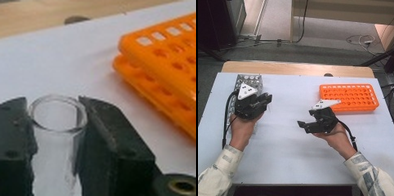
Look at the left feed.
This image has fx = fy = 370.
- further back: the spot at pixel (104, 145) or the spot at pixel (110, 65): spot at pixel (110, 65)
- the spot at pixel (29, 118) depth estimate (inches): 3.8
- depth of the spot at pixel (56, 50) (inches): 16.2
